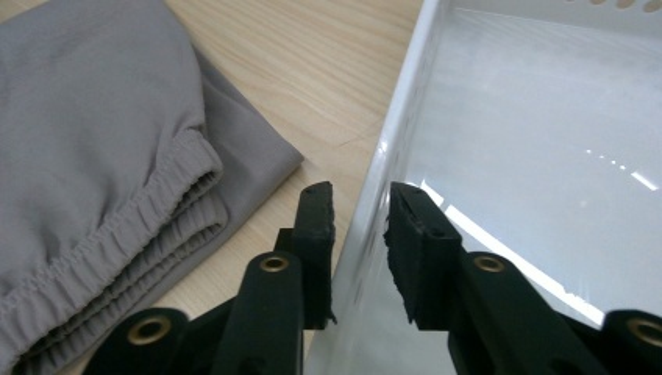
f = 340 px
- how far is it the point at column 102, row 133 to the point at column 311, row 55
(Unit: inches)
- 5.5 in
- Please give distance of the point at column 195, row 24 from the point at column 69, row 60. (Unit: inches)
- 3.5 in
- Which is the far one, the point at column 102, row 133 or the point at column 195, row 24?
- the point at column 195, row 24
- From this vantage point, how far off is the point at column 69, row 60? (Unit: inches)
- 8.8 in
- At what distance from the camera does the point at column 200, row 66 appear? (Unit: inches)
- 9.3 in
- Please estimate how far the point at column 122, row 192 lies from the point at column 200, row 66. (Unit: inches)
- 4.2 in
